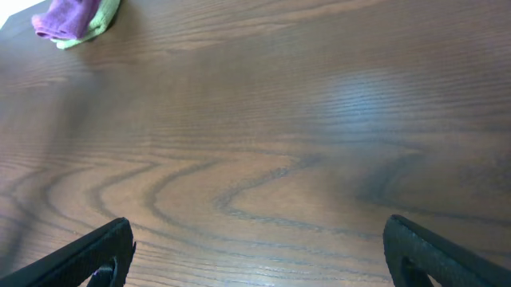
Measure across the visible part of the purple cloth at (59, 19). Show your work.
True size ≈ 11.3 cm
Opposite edges: (32, 19), (91, 19)
Size in the image = 91 - 32 = 59 px
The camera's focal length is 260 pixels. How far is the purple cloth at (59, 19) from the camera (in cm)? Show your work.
Distance from the camera = focal length × true size / size in the image = 260 × 11.3 / 59 = 49.8 cm
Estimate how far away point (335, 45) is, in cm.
28.3
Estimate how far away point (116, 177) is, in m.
0.330
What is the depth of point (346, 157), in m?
0.230
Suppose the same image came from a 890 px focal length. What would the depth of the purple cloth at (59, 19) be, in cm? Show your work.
Distance from the camera = focal length × true size / size in the image = 890 × 11.3 / 59 = 170.5 cm
